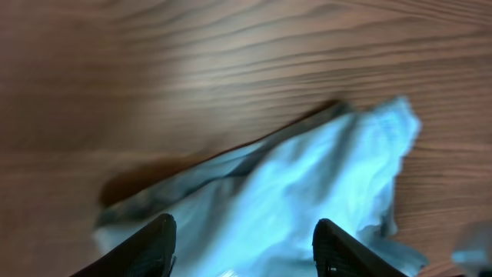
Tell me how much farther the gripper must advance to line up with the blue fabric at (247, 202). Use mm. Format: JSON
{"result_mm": 72}
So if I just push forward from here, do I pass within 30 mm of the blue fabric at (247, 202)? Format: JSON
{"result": false}
